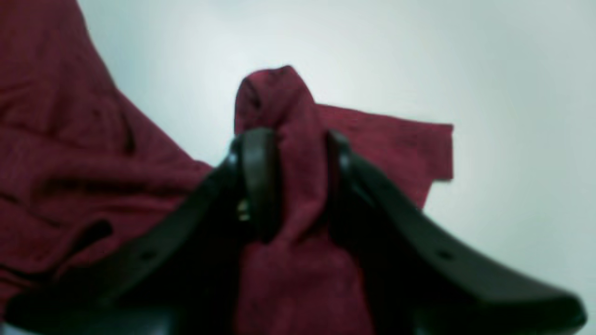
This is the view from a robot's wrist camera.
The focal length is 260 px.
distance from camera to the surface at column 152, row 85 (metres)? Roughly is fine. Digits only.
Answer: 0.12
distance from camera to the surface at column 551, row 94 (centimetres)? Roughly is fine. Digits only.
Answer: 12
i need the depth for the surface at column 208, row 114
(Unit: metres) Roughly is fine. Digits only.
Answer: 0.12
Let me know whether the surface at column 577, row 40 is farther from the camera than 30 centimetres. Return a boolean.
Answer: false
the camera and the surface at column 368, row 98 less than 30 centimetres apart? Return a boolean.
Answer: true
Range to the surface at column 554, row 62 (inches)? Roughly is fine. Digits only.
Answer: 5
